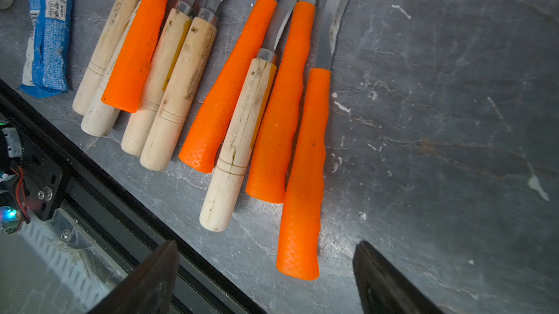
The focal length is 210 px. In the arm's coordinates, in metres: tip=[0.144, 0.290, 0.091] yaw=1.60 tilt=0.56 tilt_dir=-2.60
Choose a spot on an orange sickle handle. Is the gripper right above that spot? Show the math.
Orange sickle handle: at (301, 217)
Where the gripper would land: (294, 207)
Offset right in the picture ~ 0.006 m
Offset up in the picture ~ -0.006 m
Picture right, in the arm's axes = (cos(yaw), sin(yaw)) = (cos(1.60), sin(1.60)) = (-0.029, 1.000)
Picture up, in the arm's axes = (-sin(yaw), cos(yaw)) = (-1.000, -0.029)
Move = offset right * picture right + offset up * picture up = 0.006 * (-0.029, 1.000) + (-0.006) * (-1.000, -0.029) = (0.006, 0.006) m
Goal = tip + move = (0.144, 0.290) + (0.006, 0.006) = (0.150, 0.296) m
Length of the move = sqrt(0.006**2 + 0.006**2) = 0.008 m
Lined up (within 0.02 m)? 0.008 < 0.02, so yes
